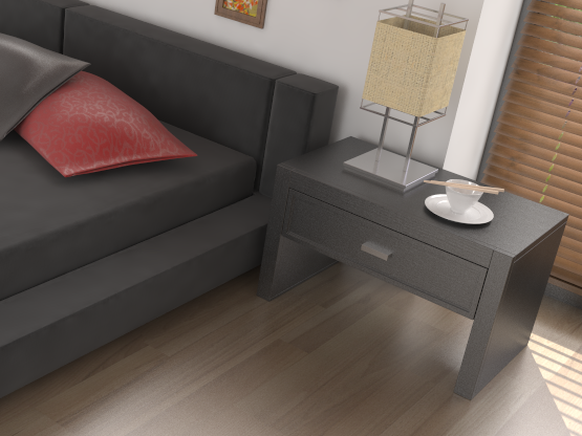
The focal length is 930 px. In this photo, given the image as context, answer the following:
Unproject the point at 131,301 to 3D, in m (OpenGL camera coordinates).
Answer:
(-0.40, -0.21, -2.33)

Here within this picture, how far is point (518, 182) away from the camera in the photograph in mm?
2982

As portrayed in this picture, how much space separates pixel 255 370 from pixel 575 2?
4.60 feet

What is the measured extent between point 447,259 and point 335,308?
0.50 m

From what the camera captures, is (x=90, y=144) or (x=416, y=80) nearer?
(x=416, y=80)

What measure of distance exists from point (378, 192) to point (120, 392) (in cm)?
86

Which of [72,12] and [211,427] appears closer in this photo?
[211,427]

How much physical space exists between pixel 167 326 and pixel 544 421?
40.1 inches

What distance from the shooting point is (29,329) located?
2.08 metres

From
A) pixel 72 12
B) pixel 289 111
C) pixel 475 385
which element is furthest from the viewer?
pixel 72 12

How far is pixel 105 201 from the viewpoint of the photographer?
2.47 m

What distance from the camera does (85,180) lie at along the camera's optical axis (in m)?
2.58

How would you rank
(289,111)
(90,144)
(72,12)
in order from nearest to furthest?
1. (90,144)
2. (289,111)
3. (72,12)

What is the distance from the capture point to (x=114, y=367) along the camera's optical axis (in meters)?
2.32

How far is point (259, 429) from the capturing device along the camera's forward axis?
2.19m

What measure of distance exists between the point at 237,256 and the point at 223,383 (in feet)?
1.54

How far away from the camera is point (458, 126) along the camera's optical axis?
9.17 ft

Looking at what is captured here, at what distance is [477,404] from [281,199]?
760mm

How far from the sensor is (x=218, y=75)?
2.95m

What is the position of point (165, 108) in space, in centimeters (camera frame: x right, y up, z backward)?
(-42, 37, -312)

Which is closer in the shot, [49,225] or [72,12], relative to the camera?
[49,225]

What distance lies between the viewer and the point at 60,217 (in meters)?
2.34

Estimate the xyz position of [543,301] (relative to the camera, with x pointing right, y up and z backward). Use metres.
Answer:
(0.81, -0.27, -3.03)
